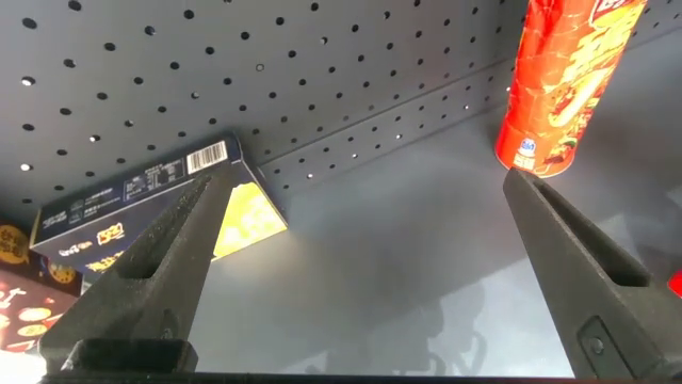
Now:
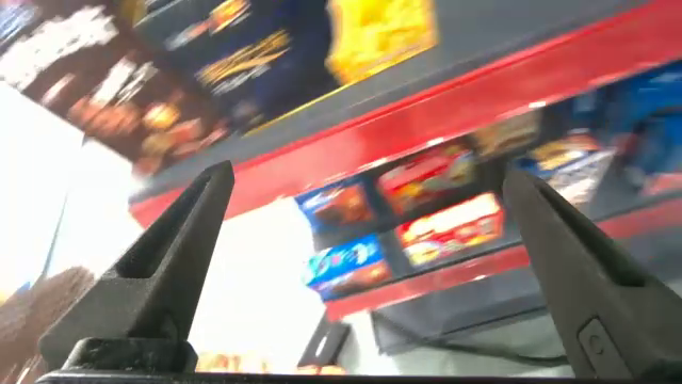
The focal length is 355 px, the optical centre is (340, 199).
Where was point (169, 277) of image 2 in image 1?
on the gripper
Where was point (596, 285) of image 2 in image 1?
on the gripper
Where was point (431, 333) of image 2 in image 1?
out of view
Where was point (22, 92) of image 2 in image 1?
out of view
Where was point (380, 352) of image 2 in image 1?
out of view
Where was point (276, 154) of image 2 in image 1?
out of view
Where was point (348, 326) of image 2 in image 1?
out of view
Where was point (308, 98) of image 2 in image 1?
out of view
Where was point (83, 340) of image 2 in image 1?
on the gripper
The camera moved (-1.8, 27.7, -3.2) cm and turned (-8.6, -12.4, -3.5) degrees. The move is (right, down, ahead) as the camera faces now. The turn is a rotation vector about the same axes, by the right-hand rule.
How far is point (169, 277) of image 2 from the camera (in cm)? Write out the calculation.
Match in image 1: it moves with the camera, so can't triangulate
Depth ≈ 8.1 cm
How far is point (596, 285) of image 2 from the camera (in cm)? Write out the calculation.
Match in image 1: it moves with the camera, so can't triangulate
Depth ≈ 7.7 cm
